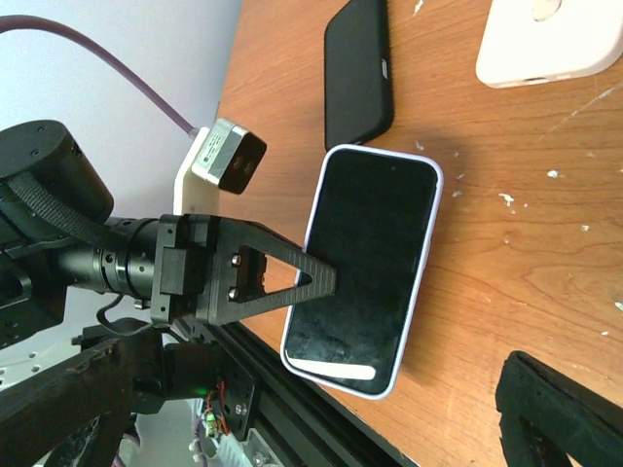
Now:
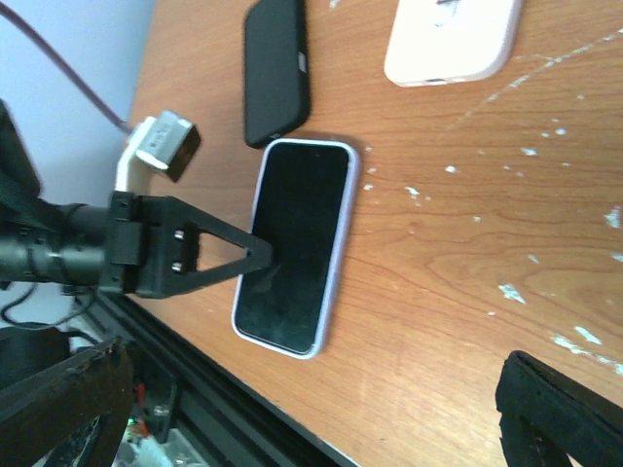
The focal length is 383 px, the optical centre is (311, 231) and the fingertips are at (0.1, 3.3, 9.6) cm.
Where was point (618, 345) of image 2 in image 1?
out of view
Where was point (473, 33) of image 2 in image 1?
[582, 25]
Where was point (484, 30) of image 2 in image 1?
[596, 20]
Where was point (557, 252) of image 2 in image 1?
out of view
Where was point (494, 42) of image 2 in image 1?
[610, 32]
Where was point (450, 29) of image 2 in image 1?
[553, 25]
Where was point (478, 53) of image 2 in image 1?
[588, 47]
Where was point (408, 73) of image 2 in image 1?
[503, 73]
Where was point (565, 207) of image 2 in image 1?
out of view
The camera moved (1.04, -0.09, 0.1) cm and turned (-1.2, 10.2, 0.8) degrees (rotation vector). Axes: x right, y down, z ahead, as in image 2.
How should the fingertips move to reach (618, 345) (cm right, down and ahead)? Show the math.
Same point in image 1: out of view, so can't triangulate
Depth by eye ≈ 15.5 cm
Right of the camera ≈ 12.7 cm
Down from the camera ≈ 4.7 cm
Offset = (right, down, depth) - fingertips = (12.7, 4.7, 15.5) - (0.1, 3.3, 9.6) = (12.6, 1.4, 5.9) cm
If I closed now, would that point be between the fingertips? no
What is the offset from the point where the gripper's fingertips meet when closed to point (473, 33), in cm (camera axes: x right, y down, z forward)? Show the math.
Same point in image 1: (582, 25)
Lens distortion: too large to triangulate
Depth by eye ≈ 20.7 cm
Right of the camera ≈ 8.9 cm
Down from the camera ≈ -10.9 cm
Offset = (right, down, depth) - fingertips = (8.9, -10.9, 20.7) - (0.1, 3.3, 9.6) = (8.8, -14.2, 11.1) cm
If I closed now, would that point be between the fingertips? no
